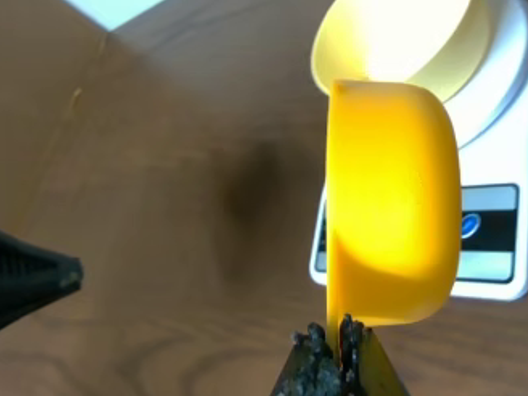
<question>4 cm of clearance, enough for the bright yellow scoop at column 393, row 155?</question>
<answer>yes</answer>
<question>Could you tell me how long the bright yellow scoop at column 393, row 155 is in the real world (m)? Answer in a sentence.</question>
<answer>Measured along its longest side, the bright yellow scoop at column 393, row 155 is about 0.055 m.</answer>
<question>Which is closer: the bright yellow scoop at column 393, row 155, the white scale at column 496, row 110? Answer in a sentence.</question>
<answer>Of the two, the bright yellow scoop at column 393, row 155 and the white scale at column 496, row 110, the one nearest the camera is the bright yellow scoop.</answer>
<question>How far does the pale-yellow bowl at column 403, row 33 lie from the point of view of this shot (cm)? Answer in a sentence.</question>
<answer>Along the camera's viewing axis, the pale-yellow bowl at column 403, row 33 is 36.2 cm out.</answer>
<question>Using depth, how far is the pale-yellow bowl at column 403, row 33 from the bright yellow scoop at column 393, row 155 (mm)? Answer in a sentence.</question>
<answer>The actual distance between the pale-yellow bowl at column 403, row 33 and the bright yellow scoop at column 393, row 155 is close to 274 mm.</answer>
